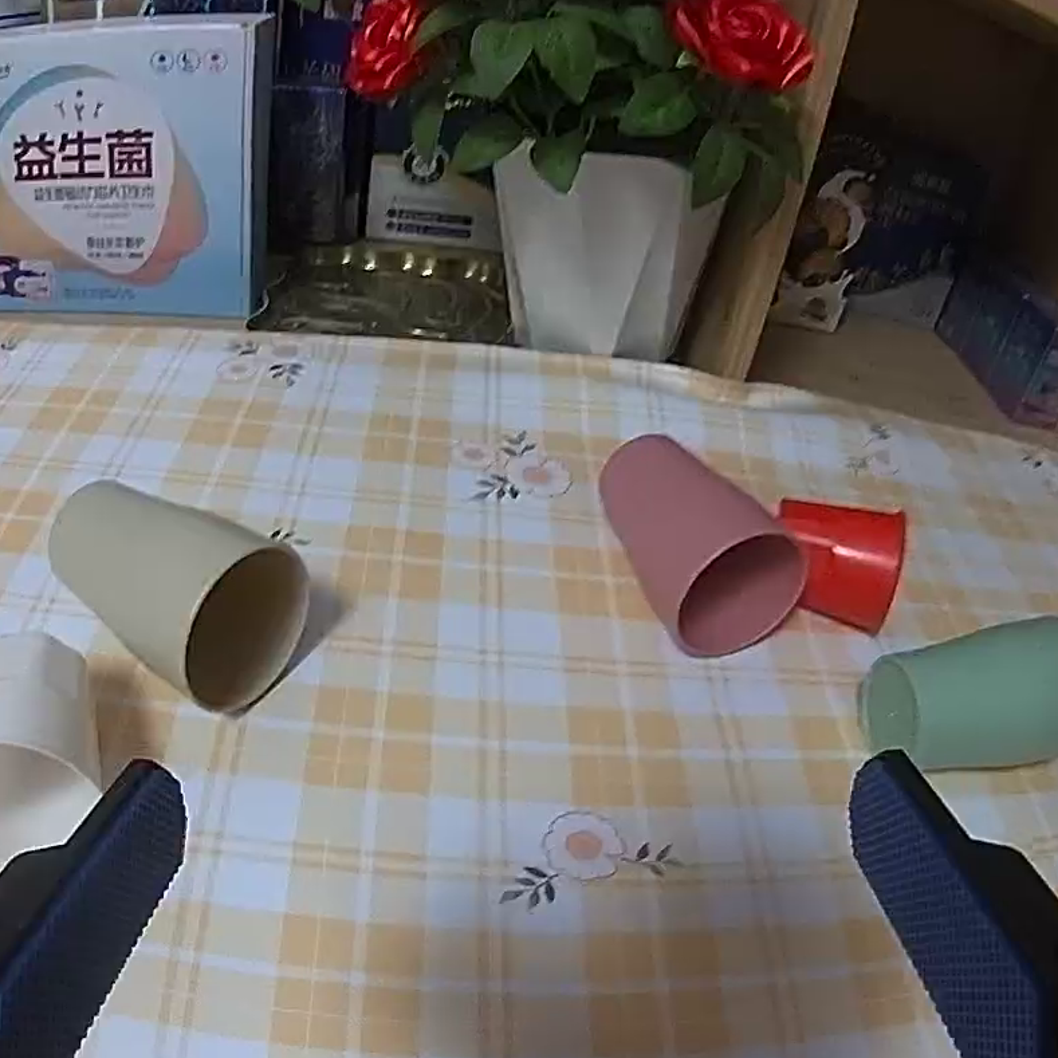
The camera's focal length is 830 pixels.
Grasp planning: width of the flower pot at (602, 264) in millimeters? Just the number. 136
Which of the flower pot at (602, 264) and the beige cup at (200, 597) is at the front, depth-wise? beige cup
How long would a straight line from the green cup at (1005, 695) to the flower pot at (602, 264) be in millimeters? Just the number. 354
